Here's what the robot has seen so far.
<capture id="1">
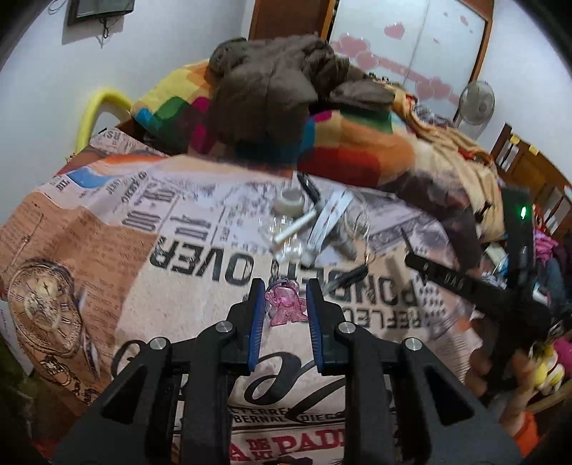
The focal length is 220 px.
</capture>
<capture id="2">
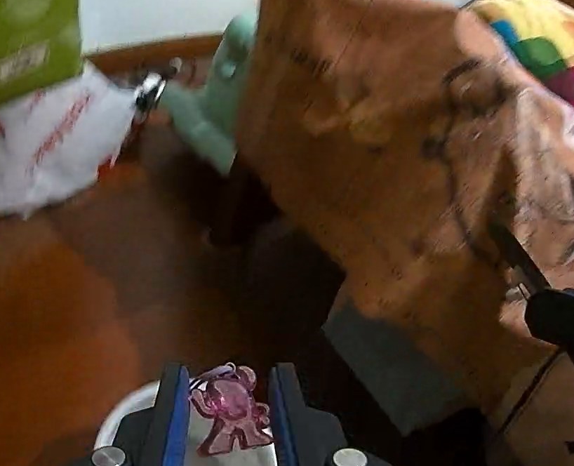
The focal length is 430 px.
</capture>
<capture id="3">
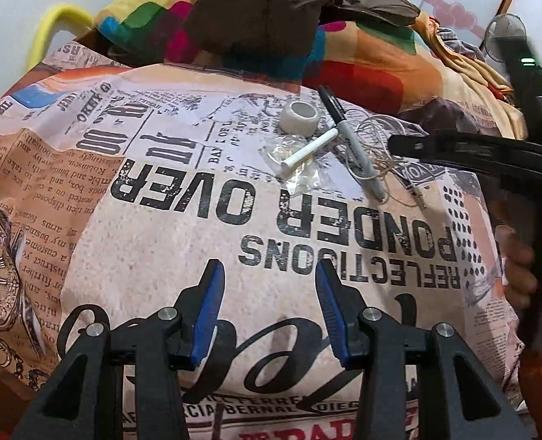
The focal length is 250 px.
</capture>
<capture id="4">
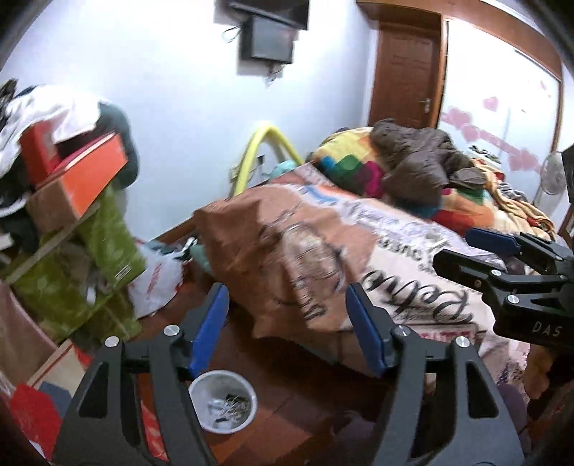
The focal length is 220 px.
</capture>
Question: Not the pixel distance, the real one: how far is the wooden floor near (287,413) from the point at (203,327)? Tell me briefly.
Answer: I get 705 millimetres.

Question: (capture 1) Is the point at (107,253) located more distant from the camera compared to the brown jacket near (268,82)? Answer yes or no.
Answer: No

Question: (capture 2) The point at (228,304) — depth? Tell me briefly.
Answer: Looks like 692 millimetres.

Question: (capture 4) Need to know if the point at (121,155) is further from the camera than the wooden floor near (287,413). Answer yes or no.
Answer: No

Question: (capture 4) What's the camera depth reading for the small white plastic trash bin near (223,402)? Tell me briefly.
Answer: 534 millimetres or so.

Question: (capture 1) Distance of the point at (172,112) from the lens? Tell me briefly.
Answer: 479 millimetres or so.

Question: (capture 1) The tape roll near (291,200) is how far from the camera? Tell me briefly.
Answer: It's 280 millimetres away.

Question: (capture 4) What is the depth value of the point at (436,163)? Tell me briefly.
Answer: About 574 millimetres.

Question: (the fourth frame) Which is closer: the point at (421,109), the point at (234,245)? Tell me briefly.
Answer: The point at (234,245) is the nearer one.

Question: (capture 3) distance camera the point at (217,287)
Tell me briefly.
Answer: The camera is 108 millimetres from the point at (217,287).

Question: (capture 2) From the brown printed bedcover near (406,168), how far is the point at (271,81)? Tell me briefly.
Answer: Just about 191 millimetres.

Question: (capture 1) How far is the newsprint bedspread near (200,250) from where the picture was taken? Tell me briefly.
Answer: The depth is 235 millimetres.

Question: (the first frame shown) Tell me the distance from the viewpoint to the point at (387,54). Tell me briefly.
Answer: 1318 millimetres or so.

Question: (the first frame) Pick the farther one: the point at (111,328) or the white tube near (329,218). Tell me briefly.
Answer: The more distant is the white tube near (329,218).

